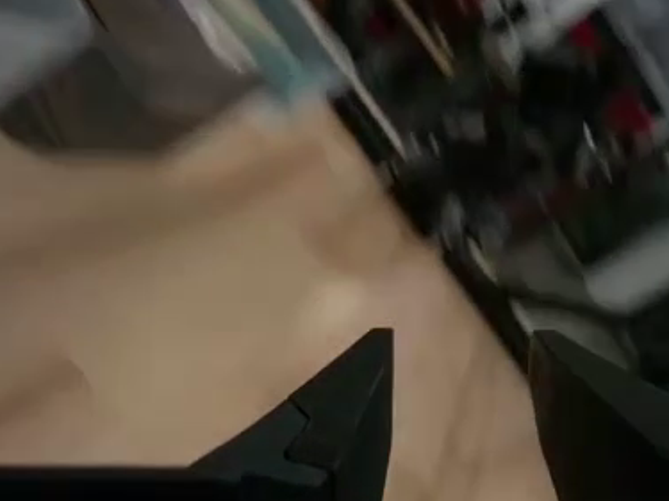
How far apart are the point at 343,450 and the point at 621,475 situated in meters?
0.034

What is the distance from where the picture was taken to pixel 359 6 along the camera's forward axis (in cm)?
287.5

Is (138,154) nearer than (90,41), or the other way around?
(90,41)

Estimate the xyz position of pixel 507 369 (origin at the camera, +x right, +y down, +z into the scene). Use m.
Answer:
(0.220, 0.152, 0.708)

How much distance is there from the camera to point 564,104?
528 millimetres

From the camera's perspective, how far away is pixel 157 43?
424 mm

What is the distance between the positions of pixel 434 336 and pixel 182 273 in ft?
1.022

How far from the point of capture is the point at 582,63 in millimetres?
516

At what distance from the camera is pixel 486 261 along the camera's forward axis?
2.565 feet

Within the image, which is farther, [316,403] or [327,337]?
[327,337]

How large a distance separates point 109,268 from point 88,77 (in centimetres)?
9.2

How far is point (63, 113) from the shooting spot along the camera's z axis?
298 mm

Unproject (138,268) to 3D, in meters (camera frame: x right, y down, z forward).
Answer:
(-0.102, 0.010, 0.322)

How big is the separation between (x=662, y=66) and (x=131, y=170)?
4.129 meters

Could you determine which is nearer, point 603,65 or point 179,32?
point 179,32

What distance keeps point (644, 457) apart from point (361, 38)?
10.398ft

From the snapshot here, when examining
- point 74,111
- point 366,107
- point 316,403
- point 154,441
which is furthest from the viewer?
point 366,107

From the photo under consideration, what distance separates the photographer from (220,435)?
30.0 centimetres

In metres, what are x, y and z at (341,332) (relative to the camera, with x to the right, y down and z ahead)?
(0.007, 0.063, 0.448)

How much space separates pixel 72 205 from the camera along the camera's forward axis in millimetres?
311

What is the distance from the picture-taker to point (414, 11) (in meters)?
2.639

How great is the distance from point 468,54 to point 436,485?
2.535 meters

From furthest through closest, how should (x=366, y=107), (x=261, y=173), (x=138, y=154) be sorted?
(x=366, y=107)
(x=261, y=173)
(x=138, y=154)
